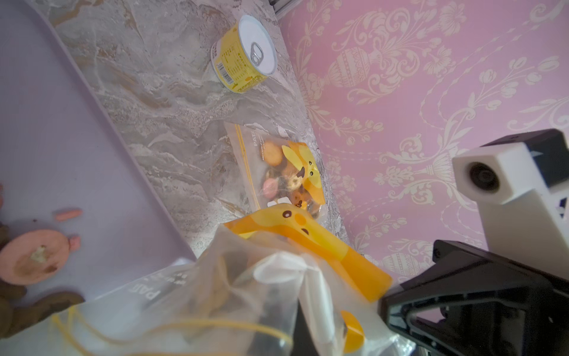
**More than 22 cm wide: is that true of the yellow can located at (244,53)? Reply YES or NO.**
NO

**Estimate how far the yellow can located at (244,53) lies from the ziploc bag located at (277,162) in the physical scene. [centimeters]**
15 cm

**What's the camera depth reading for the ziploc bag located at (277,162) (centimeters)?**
33 cm

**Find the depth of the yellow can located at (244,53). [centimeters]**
25 cm

